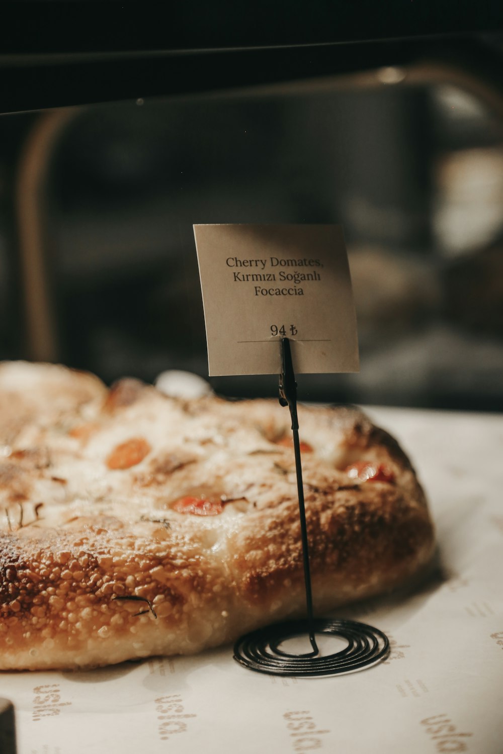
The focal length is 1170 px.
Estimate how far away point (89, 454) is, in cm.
53.0
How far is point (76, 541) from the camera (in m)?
0.436
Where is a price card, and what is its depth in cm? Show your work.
Location: (276, 297)
Opposite edges: (194, 232), (356, 357)
Apparent span = √((356 − 194)² + (357 − 232)²) = 205 px
True span ≈ 7.3 cm
Distance = focal length × true span / apparent span = 1170 × 7.3 / 205 = 41.7 cm
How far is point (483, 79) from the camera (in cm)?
54.0
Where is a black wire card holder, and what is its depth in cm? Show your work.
Location: (276, 633)
Opposite edges: (282, 338), (315, 675)
Apparent span = √((315 − 282)² + (675 − 338)²) = 339 px
True span ≈ 12.4 cm
Distance = focal length × true span / apparent span = 1170 × 12.4 / 339 = 42.8 cm
